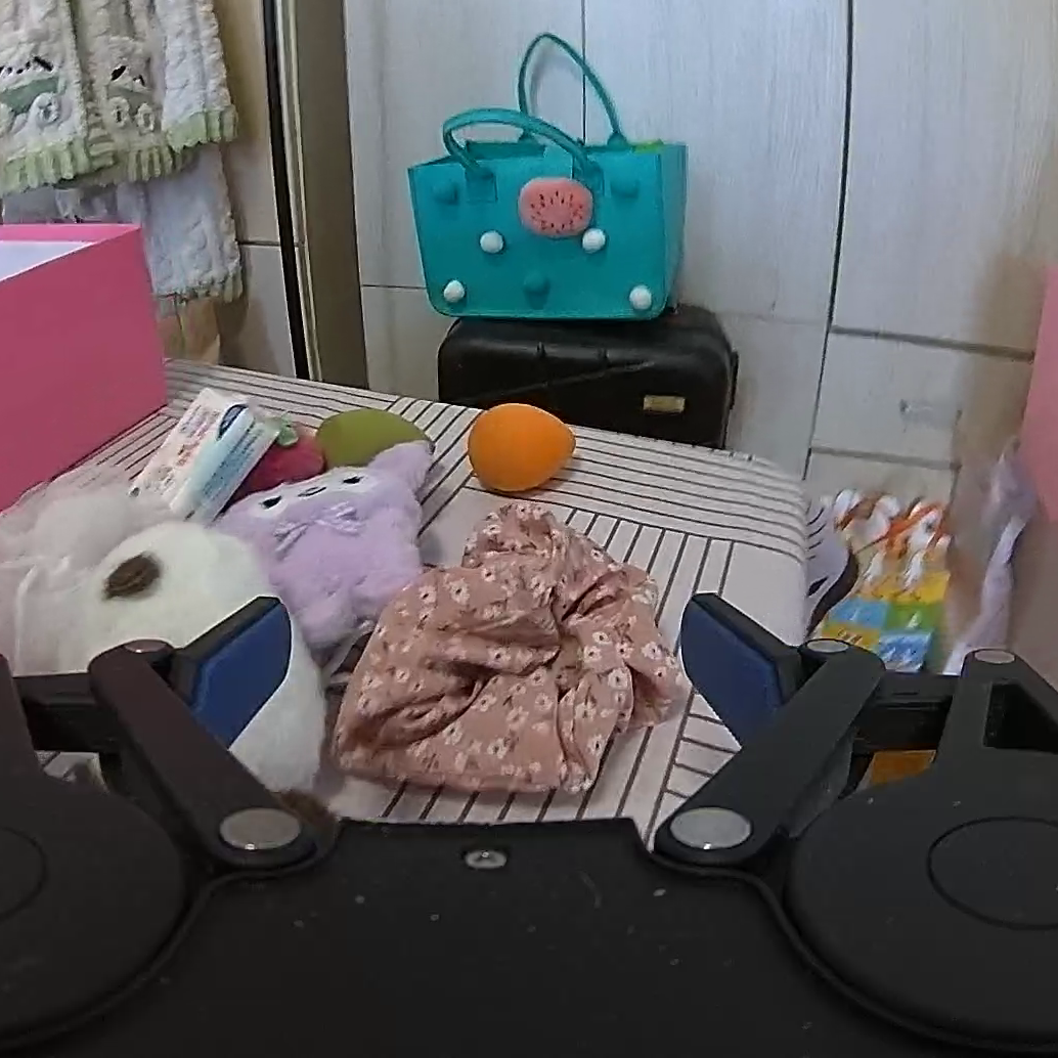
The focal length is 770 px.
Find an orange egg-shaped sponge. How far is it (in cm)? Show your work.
Location: (520, 445)
Endpoints: (468, 448), (573, 448)
Size in pixels = 573 - 468 = 105 px
True size ≈ 4.7 cm
Distance from the camera = focal length × true size / size in pixels = 770 × 4.7 / 105 = 34.5 cm
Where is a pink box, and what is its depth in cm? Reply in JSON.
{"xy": [25, 349], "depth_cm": 32.3}
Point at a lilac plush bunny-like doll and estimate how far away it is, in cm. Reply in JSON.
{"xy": [338, 538], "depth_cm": 24.0}
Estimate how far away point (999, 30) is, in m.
0.71
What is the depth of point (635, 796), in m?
0.20
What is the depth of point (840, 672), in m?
0.08
